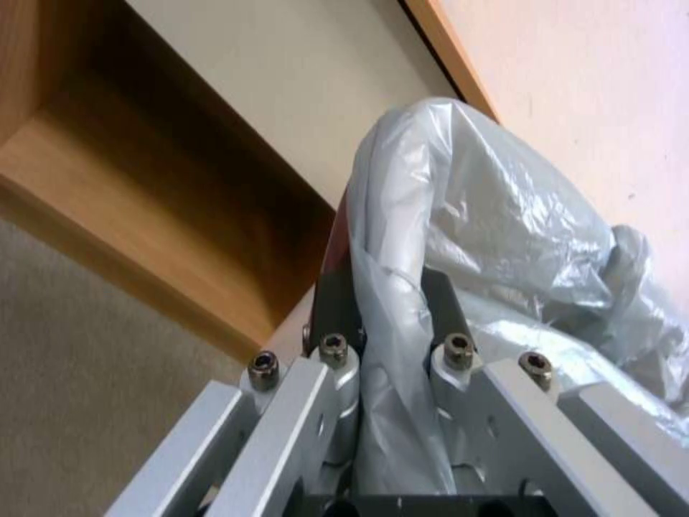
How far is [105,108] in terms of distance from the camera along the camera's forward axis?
1.501 feet

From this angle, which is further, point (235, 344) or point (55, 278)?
point (235, 344)

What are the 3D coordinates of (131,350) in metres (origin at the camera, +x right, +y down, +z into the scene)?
(-0.261, 0.087, 0.429)

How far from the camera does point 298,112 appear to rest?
30.9 centimetres

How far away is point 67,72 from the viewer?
42.1 centimetres

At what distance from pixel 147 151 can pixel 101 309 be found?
17.0 cm

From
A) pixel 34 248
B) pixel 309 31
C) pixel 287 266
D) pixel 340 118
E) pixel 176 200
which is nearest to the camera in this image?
pixel 309 31

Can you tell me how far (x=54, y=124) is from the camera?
15.64 inches

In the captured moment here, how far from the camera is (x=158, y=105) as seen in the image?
0.529 m

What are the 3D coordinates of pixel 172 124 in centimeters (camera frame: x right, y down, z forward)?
(-26.3, -15.1, 53.5)

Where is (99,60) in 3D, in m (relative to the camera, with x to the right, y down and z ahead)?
(-0.337, -0.202, 0.479)

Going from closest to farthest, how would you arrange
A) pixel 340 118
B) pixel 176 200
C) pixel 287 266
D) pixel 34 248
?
pixel 340 118 → pixel 34 248 → pixel 176 200 → pixel 287 266

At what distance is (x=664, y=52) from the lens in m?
0.632

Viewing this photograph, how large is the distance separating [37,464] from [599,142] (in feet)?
3.188

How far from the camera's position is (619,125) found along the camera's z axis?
2.320 feet

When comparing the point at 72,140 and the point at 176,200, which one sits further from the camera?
the point at 176,200

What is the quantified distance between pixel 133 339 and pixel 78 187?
147mm

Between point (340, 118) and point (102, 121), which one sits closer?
point (340, 118)

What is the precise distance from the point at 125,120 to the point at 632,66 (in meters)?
0.858

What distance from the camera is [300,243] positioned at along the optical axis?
0.642m

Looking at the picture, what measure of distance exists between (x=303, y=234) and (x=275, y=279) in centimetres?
11.1

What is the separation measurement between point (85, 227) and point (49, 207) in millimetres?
34

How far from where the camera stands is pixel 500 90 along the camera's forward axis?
2.162ft
